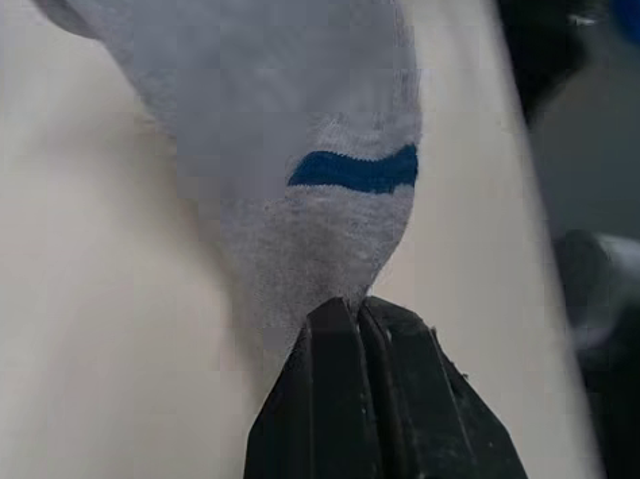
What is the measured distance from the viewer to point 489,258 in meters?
0.194

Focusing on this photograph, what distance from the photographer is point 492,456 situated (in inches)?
2.38

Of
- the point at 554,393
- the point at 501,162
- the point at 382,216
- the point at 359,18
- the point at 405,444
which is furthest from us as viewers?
the point at 501,162

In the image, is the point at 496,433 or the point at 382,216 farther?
the point at 382,216

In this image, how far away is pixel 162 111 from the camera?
152 mm

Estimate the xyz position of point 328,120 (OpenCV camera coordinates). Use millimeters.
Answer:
(2, -26, 118)

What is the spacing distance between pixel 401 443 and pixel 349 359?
1.4cm

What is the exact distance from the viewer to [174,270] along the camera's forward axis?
0.176 m

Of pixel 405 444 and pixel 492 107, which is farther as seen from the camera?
pixel 492 107

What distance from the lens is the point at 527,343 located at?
0.170 meters

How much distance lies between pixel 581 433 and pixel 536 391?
16mm

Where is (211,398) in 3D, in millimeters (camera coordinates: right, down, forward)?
(-30, 45, 147)

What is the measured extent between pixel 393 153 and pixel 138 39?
3.59 inches

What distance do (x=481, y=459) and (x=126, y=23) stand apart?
143 mm

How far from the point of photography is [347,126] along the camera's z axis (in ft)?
0.366

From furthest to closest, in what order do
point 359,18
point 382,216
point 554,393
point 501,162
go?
point 501,162 > point 554,393 > point 359,18 > point 382,216

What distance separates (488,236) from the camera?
20.2 cm

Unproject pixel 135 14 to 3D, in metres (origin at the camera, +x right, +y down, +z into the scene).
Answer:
(-0.051, -0.062, 0.148)

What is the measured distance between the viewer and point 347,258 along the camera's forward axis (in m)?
0.092

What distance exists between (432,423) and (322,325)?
0.072 feet

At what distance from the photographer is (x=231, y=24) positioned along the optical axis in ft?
0.461

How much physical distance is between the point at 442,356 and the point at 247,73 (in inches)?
3.74

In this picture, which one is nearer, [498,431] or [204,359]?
[498,431]
